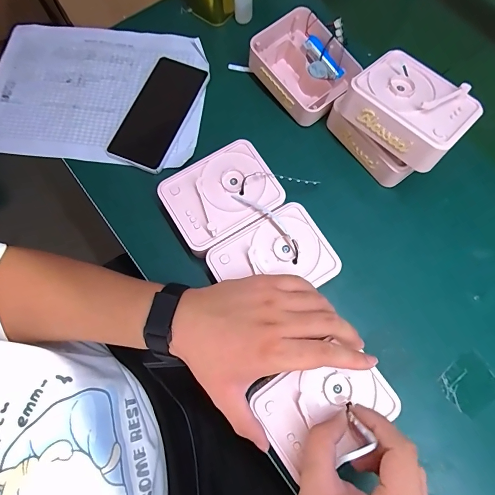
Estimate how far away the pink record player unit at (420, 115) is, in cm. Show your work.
Edge pixels: (368, 66), (448, 151)
Actual size parallel to the image plane ≈ 13.0 cm
Size in pixels = √((448 - 368)² + (151 - 66)²) = 117 px
Focal length ≈ 350 px
Depth = focal length · actual size / size in pixels = 350 · 13.0 / 117 = 38.9 cm
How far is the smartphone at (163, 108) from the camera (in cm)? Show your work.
Edge pixels: (185, 63), (131, 163)
Actual size parallel to the image plane ≈ 15.2 cm
Size in pixels = √((185 - 131)² + (163 - 63)²) = 114 px
Depth = focal length · actual size / size in pixels = 350 · 15.2 / 114 = 46.7 cm
